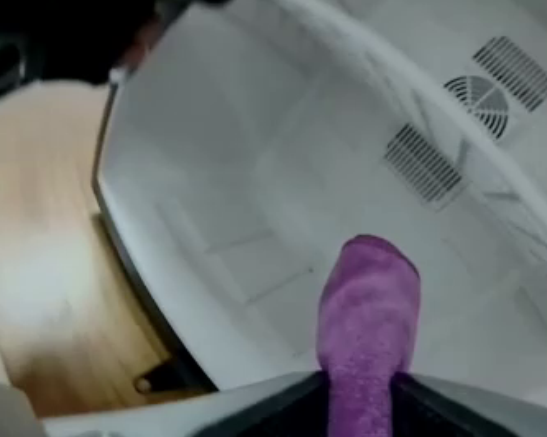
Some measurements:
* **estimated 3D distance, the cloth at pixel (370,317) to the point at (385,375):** 0.026 metres
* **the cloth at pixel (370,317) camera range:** 0.096 metres
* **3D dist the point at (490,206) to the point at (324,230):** 0.206 metres
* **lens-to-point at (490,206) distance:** 0.189 metres
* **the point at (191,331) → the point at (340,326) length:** 0.133 metres
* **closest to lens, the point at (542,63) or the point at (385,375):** the point at (385,375)
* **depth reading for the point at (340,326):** 0.101 metres
